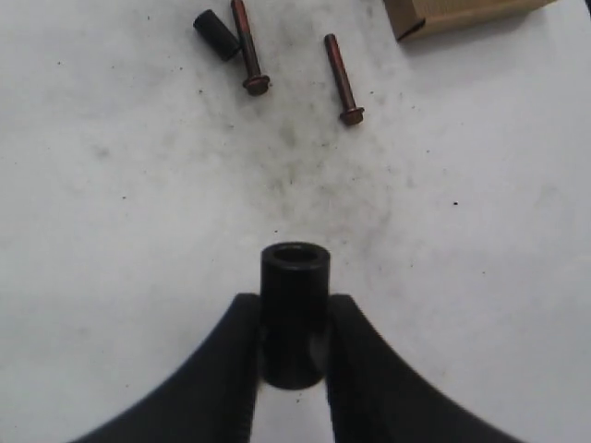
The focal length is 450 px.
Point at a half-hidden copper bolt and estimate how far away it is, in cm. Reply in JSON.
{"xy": [352, 115], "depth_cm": 34.8}
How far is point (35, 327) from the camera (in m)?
0.29
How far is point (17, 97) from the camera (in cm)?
29.9
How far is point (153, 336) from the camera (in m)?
0.31
